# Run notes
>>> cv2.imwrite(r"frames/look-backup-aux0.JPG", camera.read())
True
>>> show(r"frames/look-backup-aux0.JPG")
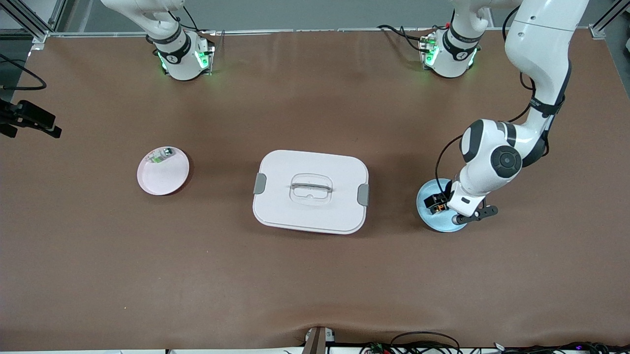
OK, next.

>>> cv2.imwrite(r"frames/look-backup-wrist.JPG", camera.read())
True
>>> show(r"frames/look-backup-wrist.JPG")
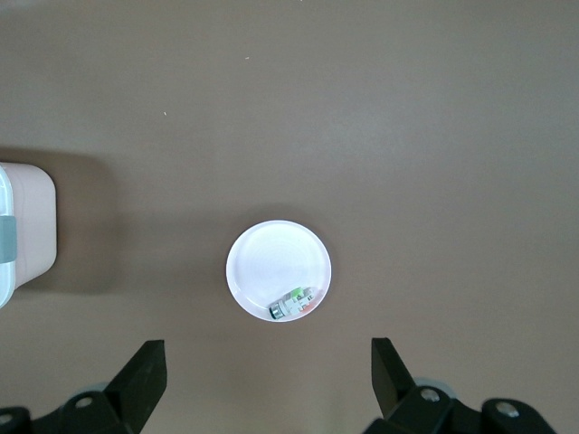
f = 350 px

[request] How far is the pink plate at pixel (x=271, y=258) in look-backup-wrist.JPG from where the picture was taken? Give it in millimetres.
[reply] 626 mm.
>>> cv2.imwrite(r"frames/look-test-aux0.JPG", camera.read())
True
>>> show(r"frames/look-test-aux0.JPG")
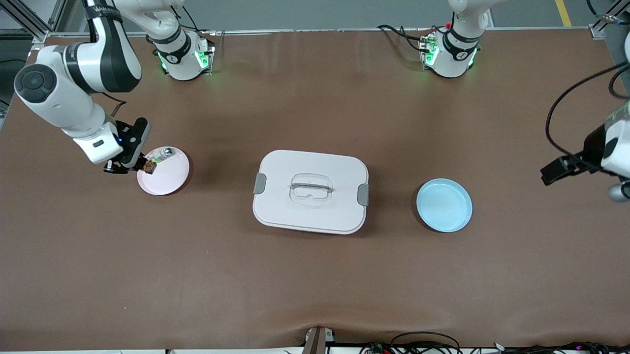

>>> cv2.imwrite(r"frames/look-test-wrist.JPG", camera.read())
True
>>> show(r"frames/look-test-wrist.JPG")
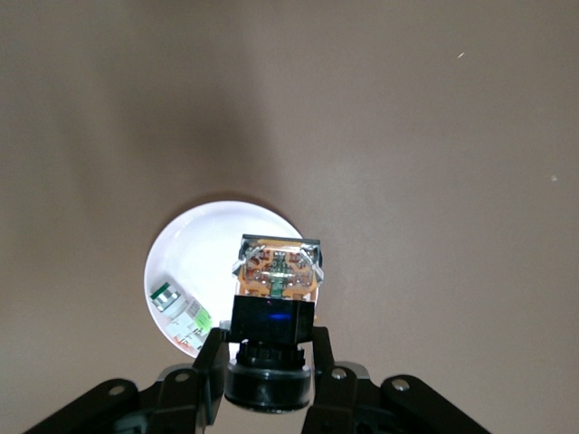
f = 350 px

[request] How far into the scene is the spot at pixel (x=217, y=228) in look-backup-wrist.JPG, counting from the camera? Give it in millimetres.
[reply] 623 mm.
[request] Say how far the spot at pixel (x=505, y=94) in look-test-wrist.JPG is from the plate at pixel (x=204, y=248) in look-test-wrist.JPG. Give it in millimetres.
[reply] 356 mm.
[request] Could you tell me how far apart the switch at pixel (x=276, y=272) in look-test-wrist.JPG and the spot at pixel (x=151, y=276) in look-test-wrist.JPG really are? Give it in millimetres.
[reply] 267 mm.
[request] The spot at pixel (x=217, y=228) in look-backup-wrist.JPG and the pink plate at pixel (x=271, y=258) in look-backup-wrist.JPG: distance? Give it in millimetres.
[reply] 110 mm.
